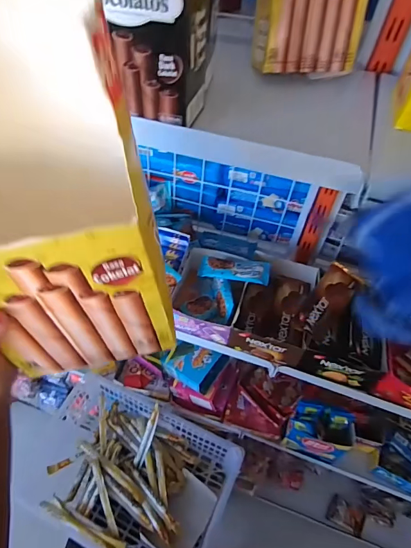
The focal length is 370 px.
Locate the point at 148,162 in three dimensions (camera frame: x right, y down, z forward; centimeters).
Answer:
(-12.5, -24.0, 78.8)

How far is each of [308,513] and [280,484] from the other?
0.116m

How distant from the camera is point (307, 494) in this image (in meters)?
1.176

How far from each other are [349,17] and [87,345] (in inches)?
18.37

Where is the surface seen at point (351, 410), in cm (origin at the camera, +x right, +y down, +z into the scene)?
(36.9, 34.9, 94.0)

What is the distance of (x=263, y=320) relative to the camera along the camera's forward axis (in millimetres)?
695

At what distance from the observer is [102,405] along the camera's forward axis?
0.947 m

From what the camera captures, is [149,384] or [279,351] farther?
[149,384]

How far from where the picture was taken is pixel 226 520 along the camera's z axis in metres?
1.146

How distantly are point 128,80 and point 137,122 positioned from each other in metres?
0.037

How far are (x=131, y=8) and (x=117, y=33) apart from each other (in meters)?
0.024

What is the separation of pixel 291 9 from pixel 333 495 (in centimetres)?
129.1

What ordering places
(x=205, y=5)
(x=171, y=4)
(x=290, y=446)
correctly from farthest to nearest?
(x=290, y=446)
(x=205, y=5)
(x=171, y=4)

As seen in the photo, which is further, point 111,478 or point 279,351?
point 111,478

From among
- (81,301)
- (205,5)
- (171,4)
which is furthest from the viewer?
(205,5)

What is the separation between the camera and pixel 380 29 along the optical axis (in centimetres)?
50.9

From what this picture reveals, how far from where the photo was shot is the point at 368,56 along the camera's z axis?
0.532 metres

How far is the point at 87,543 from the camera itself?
76.4 cm

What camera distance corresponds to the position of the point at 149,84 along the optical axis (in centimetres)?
35.4

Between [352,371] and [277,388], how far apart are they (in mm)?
397

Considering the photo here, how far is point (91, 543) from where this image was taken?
767mm

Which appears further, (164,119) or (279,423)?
(279,423)

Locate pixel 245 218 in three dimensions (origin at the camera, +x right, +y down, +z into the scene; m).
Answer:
(0.088, -0.123, 0.823)
